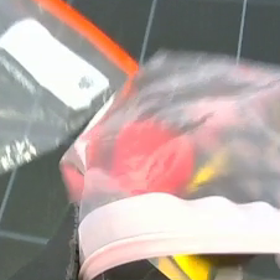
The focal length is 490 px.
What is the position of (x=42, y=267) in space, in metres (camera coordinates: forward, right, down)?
(0.098, -0.020, 0.026)

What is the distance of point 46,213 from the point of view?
0.46 m

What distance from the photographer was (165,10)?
577mm

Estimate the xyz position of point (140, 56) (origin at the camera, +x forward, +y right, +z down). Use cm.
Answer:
(54.7, 0.0, -9.2)

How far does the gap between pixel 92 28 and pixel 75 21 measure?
0.02 metres

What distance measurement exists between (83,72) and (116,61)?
3.8 centimetres

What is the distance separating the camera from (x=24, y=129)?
0.49 metres

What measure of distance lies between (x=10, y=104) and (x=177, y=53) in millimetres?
190

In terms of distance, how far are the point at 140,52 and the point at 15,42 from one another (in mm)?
141

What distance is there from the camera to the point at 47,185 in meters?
0.48

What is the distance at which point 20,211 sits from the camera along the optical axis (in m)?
0.47

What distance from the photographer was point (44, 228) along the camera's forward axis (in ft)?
1.50

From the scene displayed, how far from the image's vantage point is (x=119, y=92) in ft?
1.68

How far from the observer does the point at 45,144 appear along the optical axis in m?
0.49

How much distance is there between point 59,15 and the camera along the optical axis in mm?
563

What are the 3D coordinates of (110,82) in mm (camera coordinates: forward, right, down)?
(518, -32, -60)
